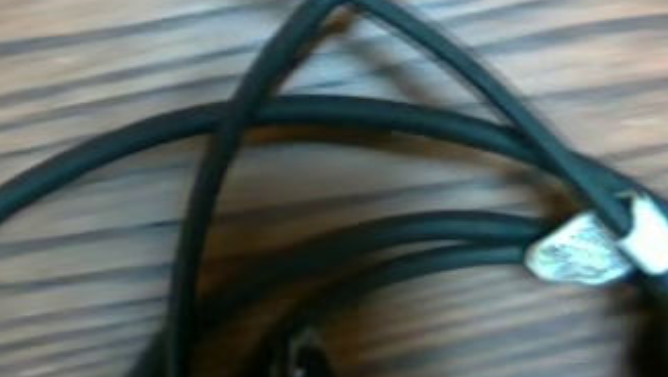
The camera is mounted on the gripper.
Q: Tell me the distance from the viewpoint to the silvery plug at (585, 250). Give it in meters. Answer in JSON.
A: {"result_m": 0.096}
Q: What's the straight distance from pixel (99, 267) over to the silvery plug at (585, 250)? Give it in meters. Answer in JSON.
A: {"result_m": 0.070}
Q: From this vantage point, how far off is pixel (99, 267)? Give it in meters. Answer in JSON.
A: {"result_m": 0.097}
Q: the camera and pixel (400, 166) less than 0.07 m apart? Answer in JSON.
A: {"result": false}
Q: Between pixel (232, 50) and pixel (441, 332), how far is it? Give it in meters. Answer in JSON.
A: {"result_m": 0.052}
Q: depth of pixel (220, 259)
Give it in meters. Answer in JSON.
A: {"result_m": 0.098}
Q: Would pixel (35, 179) be more than 0.04 m from the camera in this shot? Answer in JSON.
A: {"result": true}
Q: For this image, determine the depth of pixel (232, 50). Give it in meters. Answer in JSON.
A: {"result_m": 0.097}
